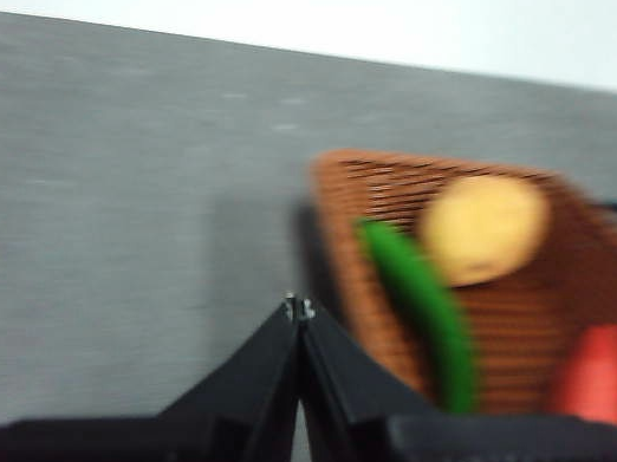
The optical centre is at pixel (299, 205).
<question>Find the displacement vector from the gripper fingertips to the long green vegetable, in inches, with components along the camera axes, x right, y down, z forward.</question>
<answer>(2.6, 1.2, 5.6)</answer>
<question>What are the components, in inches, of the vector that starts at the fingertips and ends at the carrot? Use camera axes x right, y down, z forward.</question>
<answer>(5.9, 2.3, 5.2)</answer>
